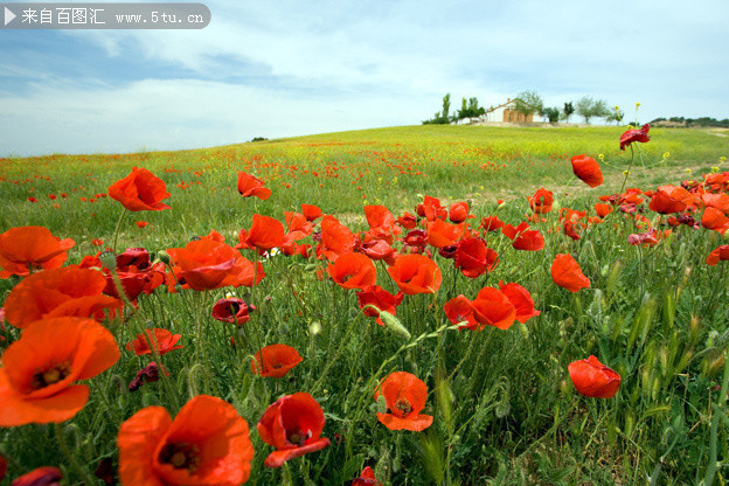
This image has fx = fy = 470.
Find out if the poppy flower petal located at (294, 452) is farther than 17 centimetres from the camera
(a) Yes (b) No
(a) Yes
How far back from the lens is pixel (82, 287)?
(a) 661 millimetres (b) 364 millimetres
(b) 364 millimetres
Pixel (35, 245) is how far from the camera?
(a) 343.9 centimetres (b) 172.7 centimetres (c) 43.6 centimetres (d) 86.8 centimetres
(c) 43.6 centimetres
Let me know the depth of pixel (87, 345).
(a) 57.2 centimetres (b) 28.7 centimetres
(b) 28.7 centimetres
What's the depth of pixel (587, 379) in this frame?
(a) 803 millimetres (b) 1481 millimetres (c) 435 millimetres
(c) 435 millimetres
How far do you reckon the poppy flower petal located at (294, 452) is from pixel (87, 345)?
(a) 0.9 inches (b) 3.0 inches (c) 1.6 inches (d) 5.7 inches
(d) 5.7 inches
